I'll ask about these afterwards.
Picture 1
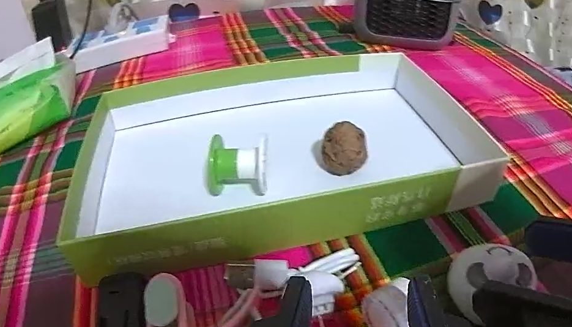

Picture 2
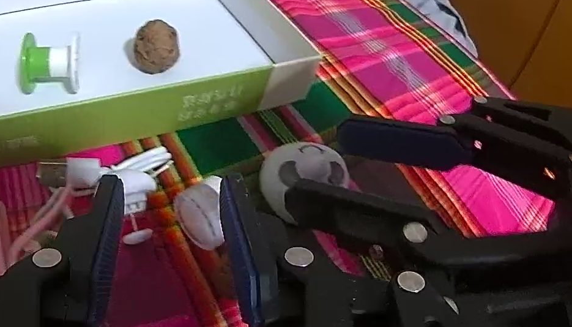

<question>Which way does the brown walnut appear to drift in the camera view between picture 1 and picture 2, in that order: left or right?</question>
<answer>left</answer>
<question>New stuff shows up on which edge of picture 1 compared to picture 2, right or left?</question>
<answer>left</answer>
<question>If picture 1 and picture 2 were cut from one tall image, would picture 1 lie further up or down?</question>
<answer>up</answer>
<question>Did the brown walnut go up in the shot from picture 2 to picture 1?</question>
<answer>no</answer>
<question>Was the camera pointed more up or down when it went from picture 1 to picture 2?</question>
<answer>down</answer>
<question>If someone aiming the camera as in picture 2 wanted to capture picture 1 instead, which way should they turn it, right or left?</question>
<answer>left</answer>
